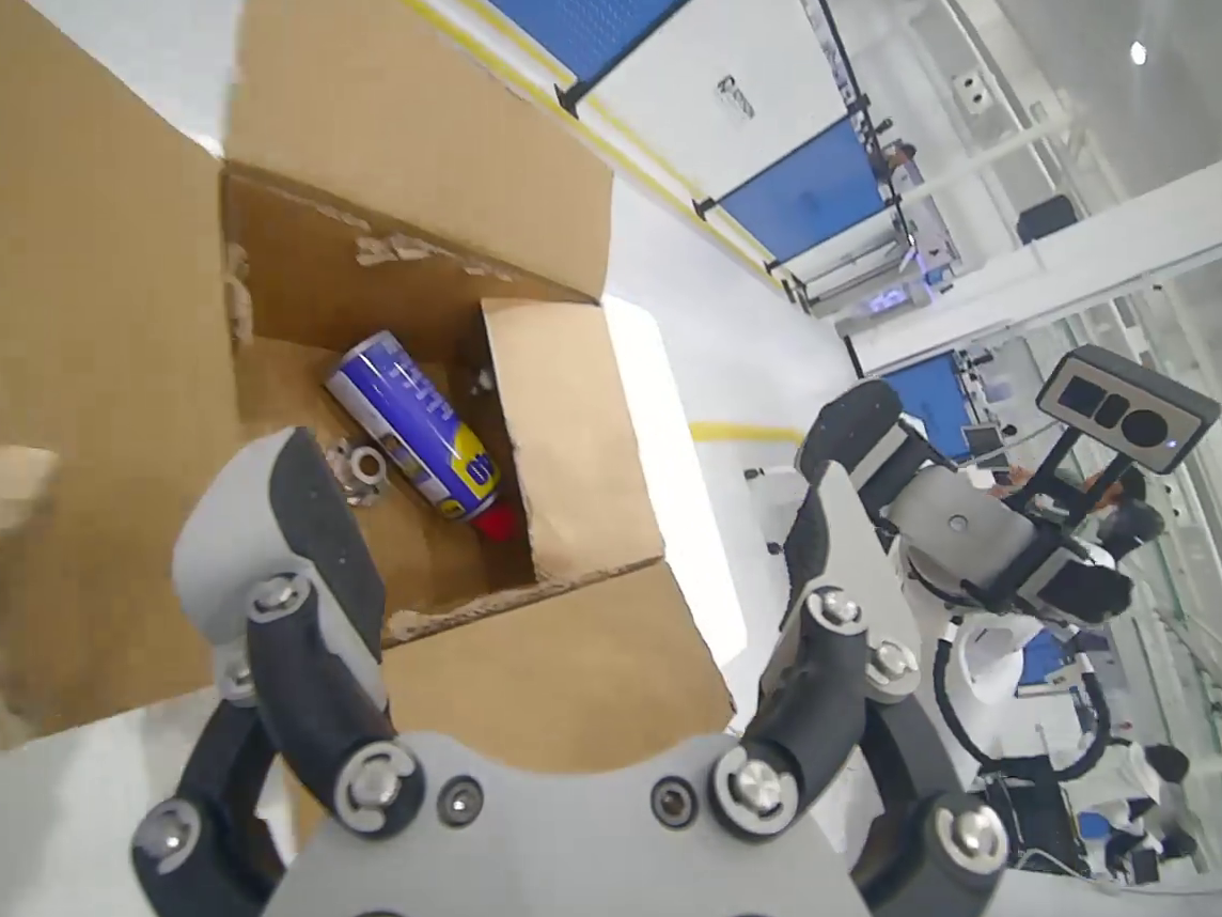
Tell me how wide the spray can is. 62mm
dist the spray can seen at (378, 382) to the box seen at (56, 244)? 242mm
Please estimate the real-world length of the spray can, taking its longest visible dimension. 198mm
hey which is further back, the box or the spray can The spray can
